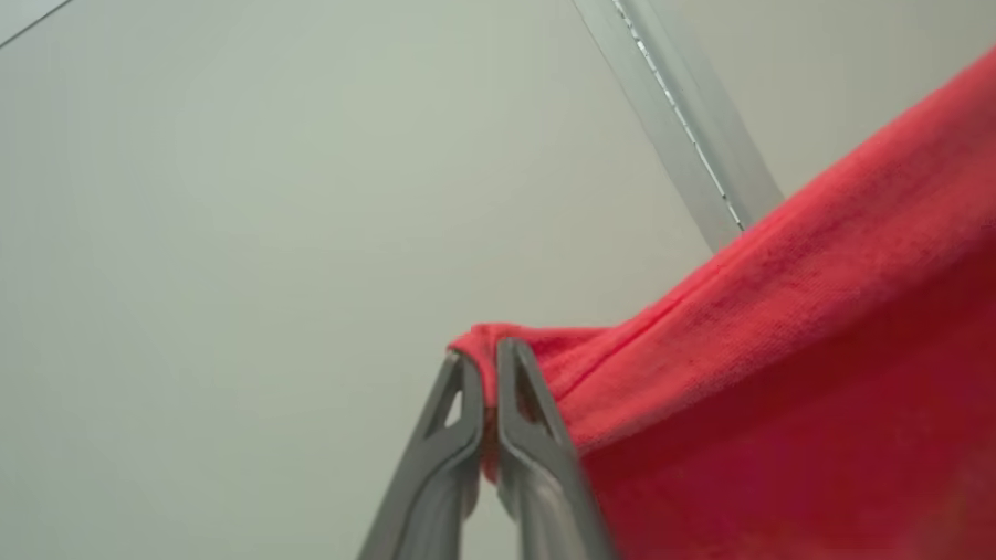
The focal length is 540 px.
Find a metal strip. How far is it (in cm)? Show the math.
Location: (689, 117)
Edge pixels: (630, 100), (704, 58)
Apparent size = sqrt((704 - 630)^2 + (100 - 58)^2) = 85 px
True size: about 7.4 cm
Depth = focal length * true size / apparent size = 540 * 7.4 / 85 = 47.0 cm
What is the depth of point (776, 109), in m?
0.460
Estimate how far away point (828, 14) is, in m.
0.457
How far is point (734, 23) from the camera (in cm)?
46.2
